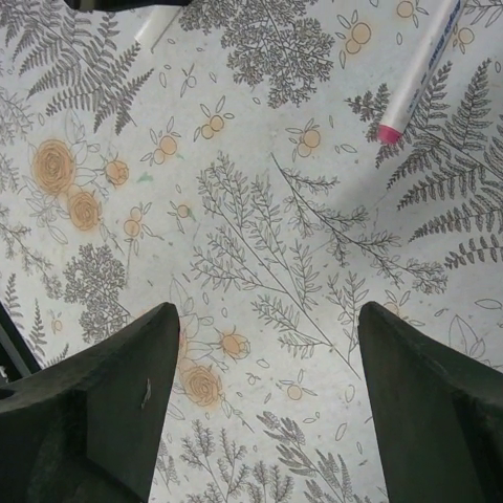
depth reading for the white pen at (437,30): 22 cm
the white pen at (437,30) lateral offset: 8 cm right
